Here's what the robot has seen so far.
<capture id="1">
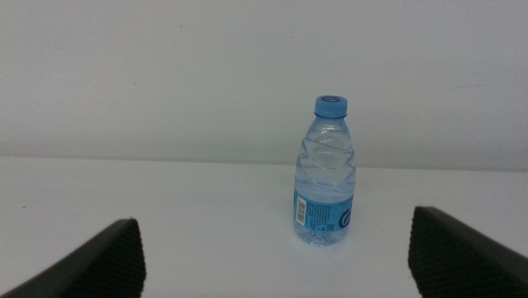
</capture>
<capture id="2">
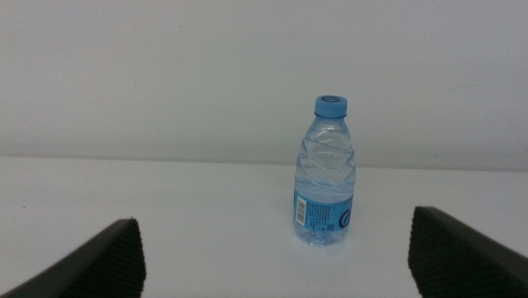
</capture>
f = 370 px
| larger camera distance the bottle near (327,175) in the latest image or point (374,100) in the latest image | point (374,100) in the latest image |
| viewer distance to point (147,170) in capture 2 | 60 cm |
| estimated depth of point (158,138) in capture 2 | 66 cm |
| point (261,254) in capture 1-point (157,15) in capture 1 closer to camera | point (261,254) in capture 1 |
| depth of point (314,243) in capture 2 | 41 cm |
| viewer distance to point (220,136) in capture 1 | 66 cm |
